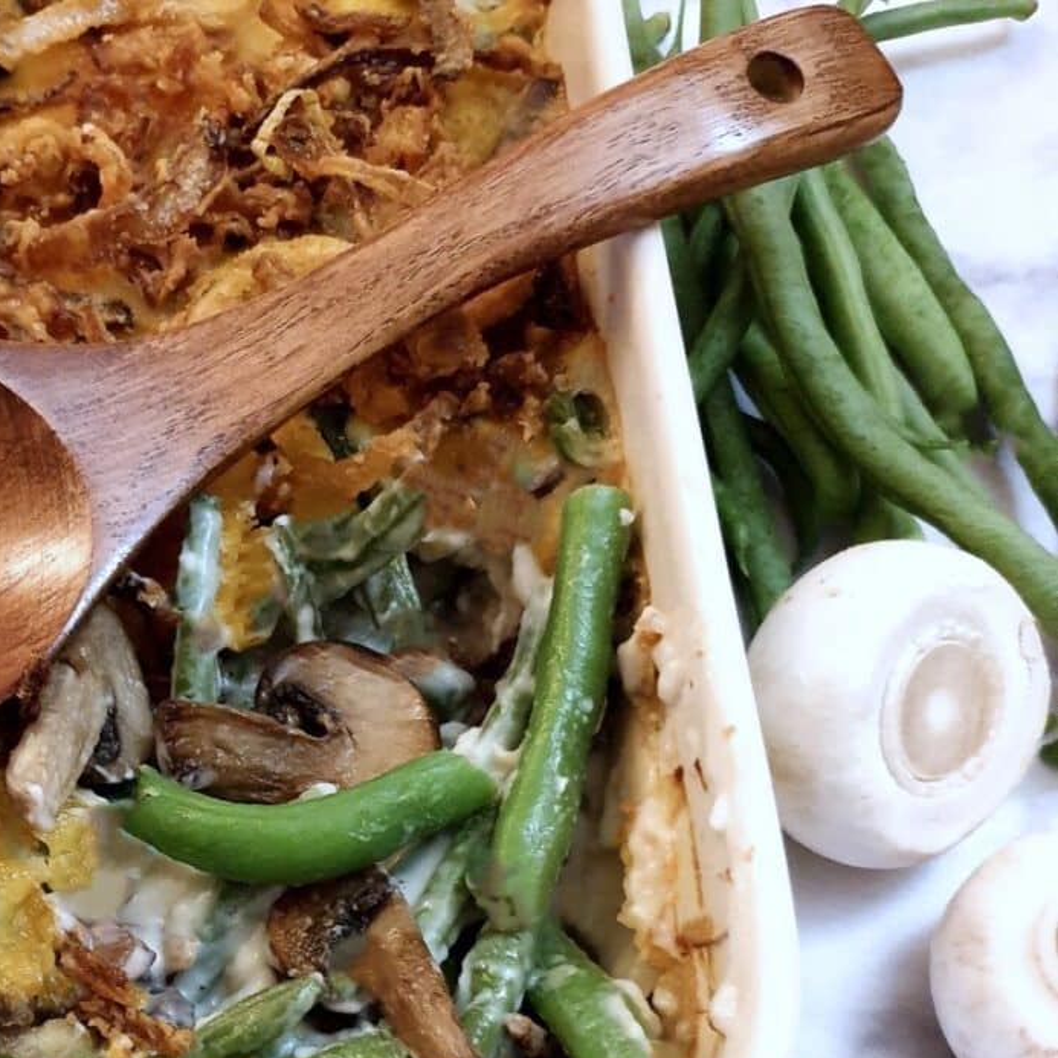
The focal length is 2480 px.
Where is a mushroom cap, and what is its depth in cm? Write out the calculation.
Location: (898, 701)
Opposite edges: (854, 863), (938, 547)
Size in the image = √((938 - 854)² + (863 - 547)²) = 327 px
Physical size ≈ 4.7 cm
Depth = focal length × physical size / size in the image = 2480 × 4.7 / 327 = 35.6 cm
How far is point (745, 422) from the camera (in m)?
0.402
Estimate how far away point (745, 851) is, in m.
0.303
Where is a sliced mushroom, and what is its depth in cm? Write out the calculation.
Location: (299, 725)
Opposite edges: (159, 758), (425, 701)
Size in the image = √((425 - 159)² + (758 - 701)²) = 272 px
Physical size ≈ 3.7 cm
Depth = focal length × physical size / size in the image = 2480 × 3.7 / 272 = 33.7 cm
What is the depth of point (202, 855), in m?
0.328
